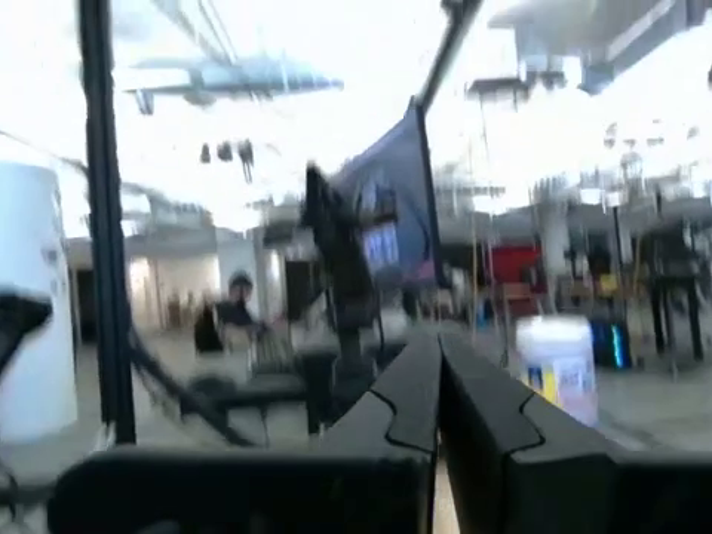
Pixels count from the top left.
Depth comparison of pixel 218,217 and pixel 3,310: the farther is pixel 218,217.
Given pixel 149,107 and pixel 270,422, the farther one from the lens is pixel 149,107.
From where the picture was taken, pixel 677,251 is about 4.12 m away.
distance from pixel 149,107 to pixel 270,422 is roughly 4.05 m
